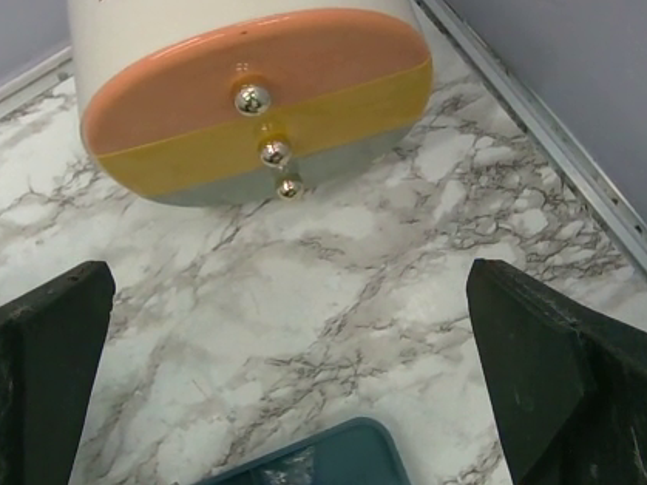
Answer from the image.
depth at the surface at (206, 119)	14in.
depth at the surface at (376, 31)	13in.
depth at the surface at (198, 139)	15in.
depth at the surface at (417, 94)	16in.
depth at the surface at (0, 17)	21in.
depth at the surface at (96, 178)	22in.
